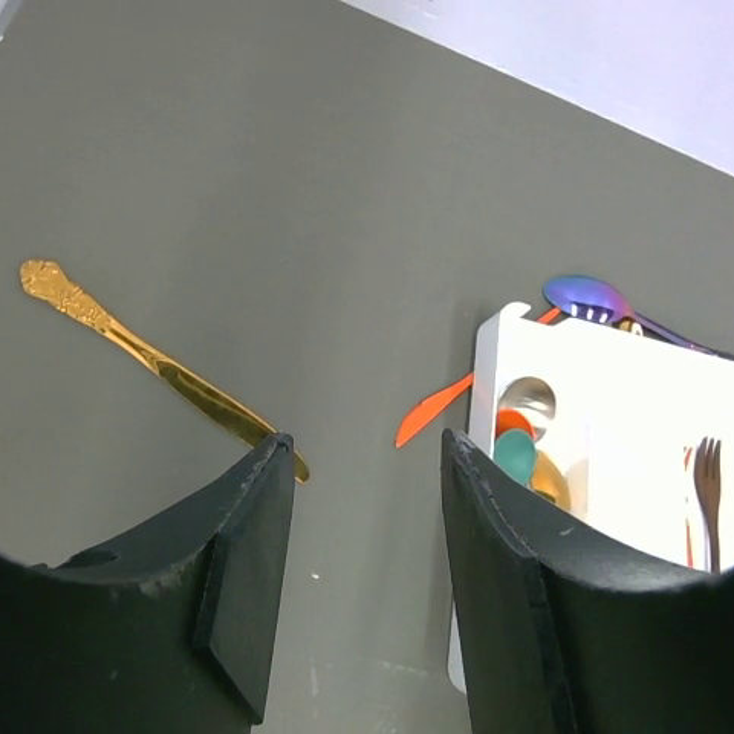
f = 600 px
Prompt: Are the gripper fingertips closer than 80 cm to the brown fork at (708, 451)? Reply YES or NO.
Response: YES

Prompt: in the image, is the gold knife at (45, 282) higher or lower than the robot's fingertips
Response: higher

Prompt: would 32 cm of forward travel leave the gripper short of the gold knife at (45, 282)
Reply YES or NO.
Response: NO

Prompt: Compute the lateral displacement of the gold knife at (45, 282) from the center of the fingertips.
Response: left 20.7 cm

